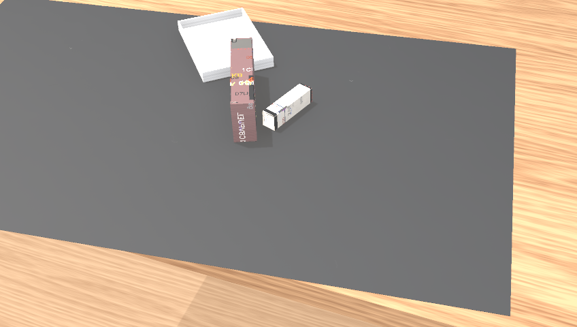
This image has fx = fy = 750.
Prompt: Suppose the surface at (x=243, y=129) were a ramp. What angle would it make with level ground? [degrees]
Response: 90

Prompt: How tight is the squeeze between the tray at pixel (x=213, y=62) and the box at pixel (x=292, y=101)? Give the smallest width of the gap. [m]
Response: 0.06

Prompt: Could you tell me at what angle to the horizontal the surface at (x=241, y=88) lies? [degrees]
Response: 0

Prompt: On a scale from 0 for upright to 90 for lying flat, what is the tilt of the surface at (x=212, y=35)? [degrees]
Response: 90

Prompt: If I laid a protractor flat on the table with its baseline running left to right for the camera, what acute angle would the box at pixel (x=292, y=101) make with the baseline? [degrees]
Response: 50

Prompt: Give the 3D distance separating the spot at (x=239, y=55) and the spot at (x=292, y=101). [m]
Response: 0.07

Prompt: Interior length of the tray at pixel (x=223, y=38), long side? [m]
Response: 0.11

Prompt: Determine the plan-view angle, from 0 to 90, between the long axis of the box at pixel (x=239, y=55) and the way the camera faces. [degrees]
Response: 2

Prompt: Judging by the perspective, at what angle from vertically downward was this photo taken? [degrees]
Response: 48

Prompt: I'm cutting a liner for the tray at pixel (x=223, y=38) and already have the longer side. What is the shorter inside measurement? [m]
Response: 0.07

